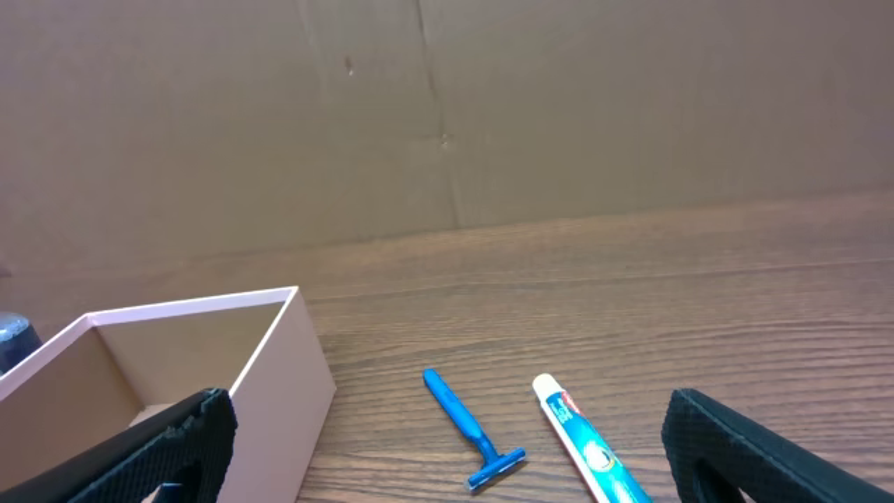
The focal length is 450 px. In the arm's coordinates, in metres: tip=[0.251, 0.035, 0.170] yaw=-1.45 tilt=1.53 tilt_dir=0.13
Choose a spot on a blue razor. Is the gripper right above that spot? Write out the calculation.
Blue razor: at (468, 422)
Spot straight below the gripper: below the image
Gap right in the image ≈ -0.013 m
Gap up in the image ≈ 0.153 m
Image right, in the arm's axes = (cos(yaw), sin(yaw)) = (cos(-1.45), sin(-1.45)) = (0.121, -0.993)
Image up, in the arm's axes = (-sin(yaw), cos(yaw)) = (0.993, 0.121)
Move = gap right × image right + gap up × image up = -0.013 × (0.121, -0.993) + 0.153 × (0.993, 0.121) = (0.150, 0.031) m
Goal = tip + move = (0.251, 0.035) + (0.150, 0.031) = (0.401, 0.066) m
Length of the move = √(0.150² + 0.031²) = 0.153 m
Lined up (within 0.02 m)? 0.153 ≥ 0.02, so no
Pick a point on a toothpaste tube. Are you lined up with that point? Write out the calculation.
Toothpaste tube: at (587, 447)
Spot straight below the gripper: below the image
Gap right in the image ≈ 0.058 m
Gap up in the image ≈ 0.119 m
Image right, in the arm's axes = (cos(yaw), sin(yaw)) = (cos(-1.45), sin(-1.45)) = (0.121, -0.993)
Image up, in the arm's axes = (-sin(yaw), cos(yaw)) = (0.993, 0.121)
Move = gap right × image right + gap up × image up = 0.058 × (0.121, -0.993) + 0.119 × (0.993, 0.121) = (0.125, -0.043) m
Goal = tip + move = (0.251, 0.035) + (0.125, -0.043) = (0.376, -0.008) m
Length of the move = √(0.125² + (-0.043)²) = 0.132 m
Lined up (within 0.02 m)? 0.132 ≥ 0.02, so no
